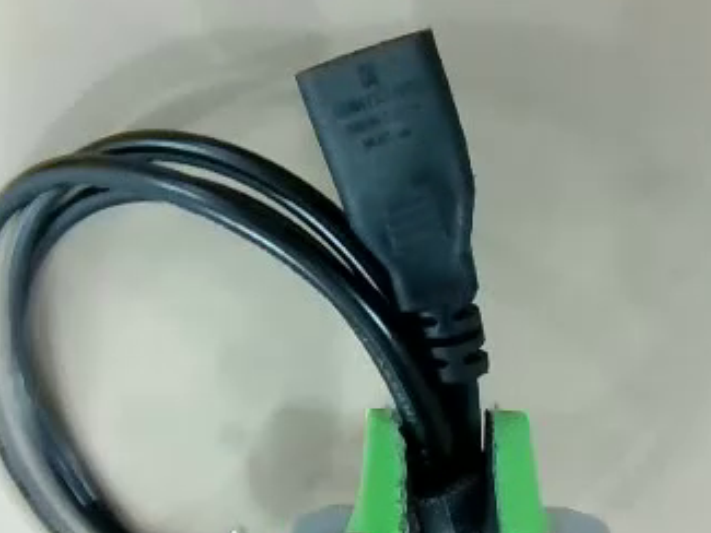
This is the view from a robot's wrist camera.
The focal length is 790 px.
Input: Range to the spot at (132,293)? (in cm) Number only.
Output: 20.2
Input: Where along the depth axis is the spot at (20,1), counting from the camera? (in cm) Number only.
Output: 18.0
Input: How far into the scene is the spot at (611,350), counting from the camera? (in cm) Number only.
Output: 18.5
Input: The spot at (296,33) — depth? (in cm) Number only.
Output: 17.2
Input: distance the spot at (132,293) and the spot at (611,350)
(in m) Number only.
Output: 0.122
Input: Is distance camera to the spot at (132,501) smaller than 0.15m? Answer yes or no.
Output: No
